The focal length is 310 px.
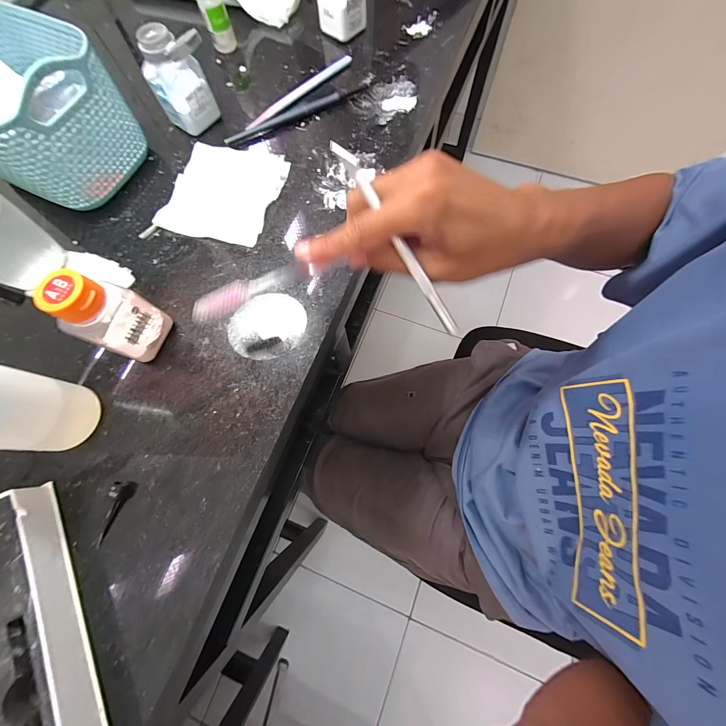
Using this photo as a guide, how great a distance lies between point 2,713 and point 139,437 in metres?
0.147

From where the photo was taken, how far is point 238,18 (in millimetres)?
370

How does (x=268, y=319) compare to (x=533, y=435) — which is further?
(x=533, y=435)

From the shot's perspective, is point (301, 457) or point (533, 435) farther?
point (301, 457)

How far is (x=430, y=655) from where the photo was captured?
0.800 meters

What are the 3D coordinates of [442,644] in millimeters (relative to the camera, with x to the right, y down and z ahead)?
(204, 721, 803)

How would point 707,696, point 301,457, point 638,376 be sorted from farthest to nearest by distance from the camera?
1. point 301,457
2. point 638,376
3. point 707,696

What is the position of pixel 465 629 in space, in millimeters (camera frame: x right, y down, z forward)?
(273, 707, 832)

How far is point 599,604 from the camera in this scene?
23.2 centimetres

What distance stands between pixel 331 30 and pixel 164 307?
1.152ft

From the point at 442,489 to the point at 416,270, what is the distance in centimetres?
33.6

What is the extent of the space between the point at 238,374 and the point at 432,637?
94.6cm

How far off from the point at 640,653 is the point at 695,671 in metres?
0.032

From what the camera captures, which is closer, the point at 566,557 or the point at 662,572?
the point at 662,572

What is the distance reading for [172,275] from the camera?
26.9 centimetres

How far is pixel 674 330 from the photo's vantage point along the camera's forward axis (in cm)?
21.6

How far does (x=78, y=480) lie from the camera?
0.221 m

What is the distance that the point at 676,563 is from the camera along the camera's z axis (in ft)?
0.607

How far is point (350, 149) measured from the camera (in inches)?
11.98

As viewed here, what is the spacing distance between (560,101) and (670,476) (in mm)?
1373

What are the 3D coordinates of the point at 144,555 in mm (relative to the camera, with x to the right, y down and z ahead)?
(-143, 126, 205)

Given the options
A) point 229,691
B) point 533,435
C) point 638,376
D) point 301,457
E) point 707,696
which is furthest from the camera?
point 229,691

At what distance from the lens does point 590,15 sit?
2.804ft
